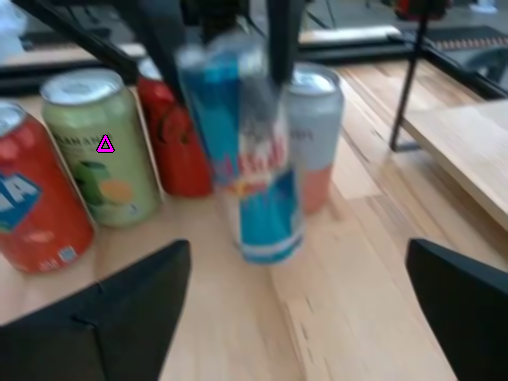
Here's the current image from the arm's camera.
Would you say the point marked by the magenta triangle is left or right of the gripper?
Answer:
Left
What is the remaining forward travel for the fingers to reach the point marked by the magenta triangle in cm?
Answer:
About 15.0 cm
